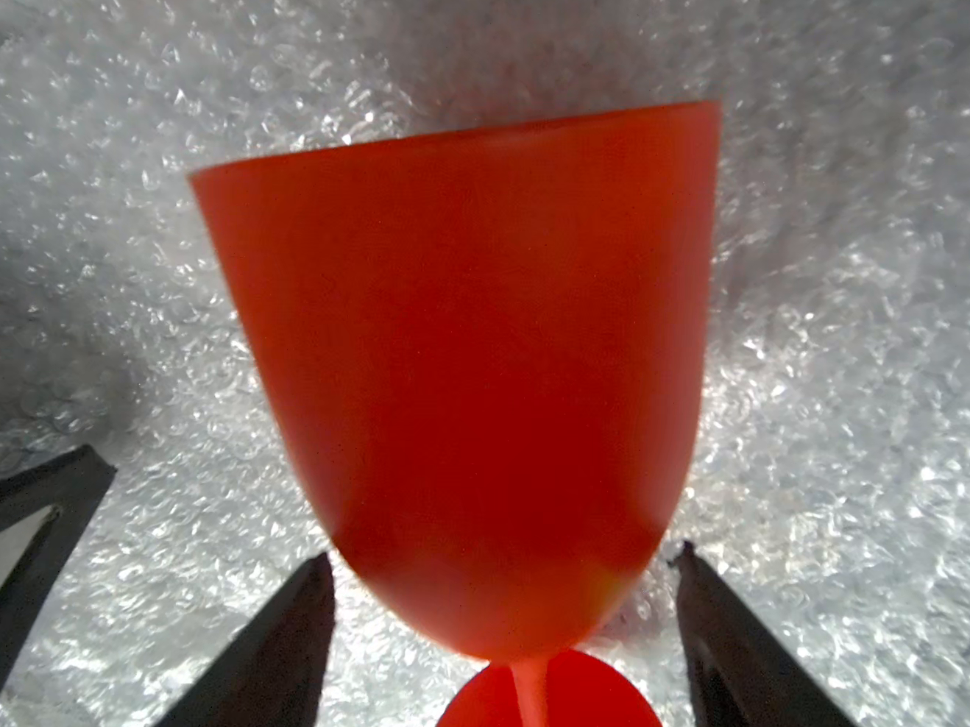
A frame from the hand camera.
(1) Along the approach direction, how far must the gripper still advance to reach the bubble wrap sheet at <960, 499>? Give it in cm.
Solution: 3.7 centimeters
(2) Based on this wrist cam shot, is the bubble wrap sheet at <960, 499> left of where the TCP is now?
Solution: Nope
